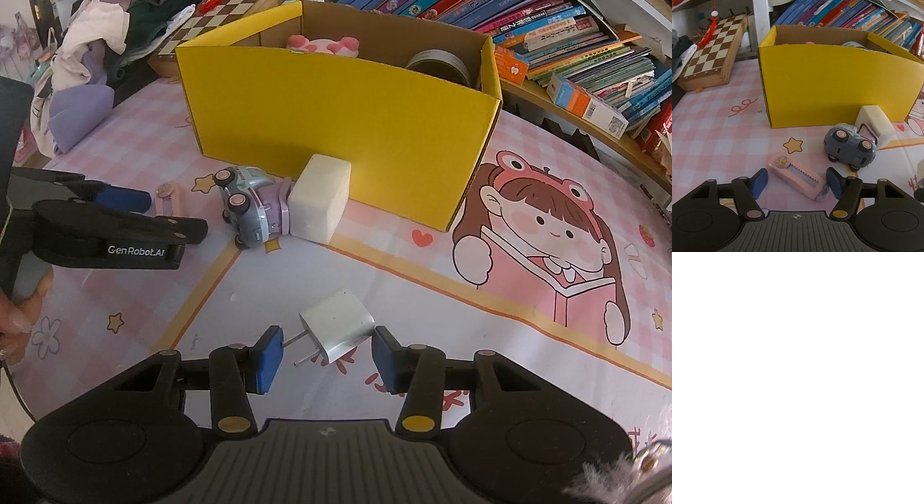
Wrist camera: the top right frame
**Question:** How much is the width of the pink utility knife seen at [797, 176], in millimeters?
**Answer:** around 26 mm

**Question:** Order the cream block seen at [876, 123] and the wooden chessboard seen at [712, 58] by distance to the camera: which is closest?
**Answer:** the cream block

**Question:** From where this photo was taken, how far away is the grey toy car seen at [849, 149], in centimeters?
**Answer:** around 14.9 cm

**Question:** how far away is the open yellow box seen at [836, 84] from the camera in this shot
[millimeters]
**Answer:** around 159 mm

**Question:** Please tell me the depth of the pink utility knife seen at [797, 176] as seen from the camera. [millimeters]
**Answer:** around 147 mm

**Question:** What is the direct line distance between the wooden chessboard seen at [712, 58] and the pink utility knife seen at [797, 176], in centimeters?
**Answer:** around 33.5 cm

